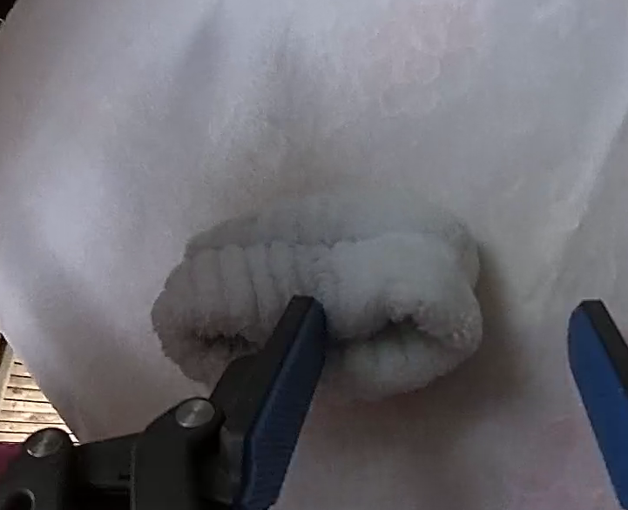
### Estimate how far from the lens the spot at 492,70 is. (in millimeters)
Depth: 153 mm.

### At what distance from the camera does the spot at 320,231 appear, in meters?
The spot at 320,231 sits about 0.143 m away.

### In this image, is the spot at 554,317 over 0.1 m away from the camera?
Yep

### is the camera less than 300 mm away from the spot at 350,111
Yep

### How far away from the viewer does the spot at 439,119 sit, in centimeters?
Approximately 15.8 cm.

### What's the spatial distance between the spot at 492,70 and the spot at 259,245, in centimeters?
My estimate is 8.9 cm.

